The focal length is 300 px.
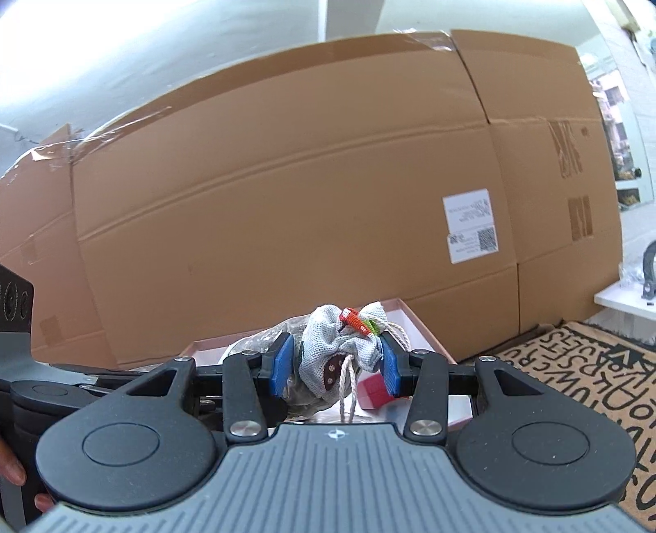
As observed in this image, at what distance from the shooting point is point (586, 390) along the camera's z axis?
0.24 metres

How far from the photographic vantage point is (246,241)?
0.39 meters

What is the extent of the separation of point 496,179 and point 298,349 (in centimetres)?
39.2

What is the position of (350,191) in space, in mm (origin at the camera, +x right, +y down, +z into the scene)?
(16, -95, 383)

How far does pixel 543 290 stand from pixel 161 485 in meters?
0.54

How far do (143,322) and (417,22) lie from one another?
182.5cm

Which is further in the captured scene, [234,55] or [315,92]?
[234,55]

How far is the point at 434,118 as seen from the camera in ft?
1.23

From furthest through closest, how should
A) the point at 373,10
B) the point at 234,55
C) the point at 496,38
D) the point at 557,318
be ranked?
the point at 234,55
the point at 373,10
the point at 557,318
the point at 496,38

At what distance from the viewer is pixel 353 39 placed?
358 millimetres

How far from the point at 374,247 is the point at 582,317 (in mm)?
444

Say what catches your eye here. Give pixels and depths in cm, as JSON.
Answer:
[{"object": "box", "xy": [422, 328], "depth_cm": 29.9}, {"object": "lettered doormat", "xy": [574, 369], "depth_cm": 28.8}]

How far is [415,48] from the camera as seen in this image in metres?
0.36

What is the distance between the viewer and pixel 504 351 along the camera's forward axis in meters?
0.40

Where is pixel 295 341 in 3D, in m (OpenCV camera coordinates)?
(-0.019, 0.035, 0.138)

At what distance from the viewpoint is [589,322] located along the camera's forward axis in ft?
1.47

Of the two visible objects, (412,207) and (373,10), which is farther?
(373,10)

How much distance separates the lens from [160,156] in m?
0.37
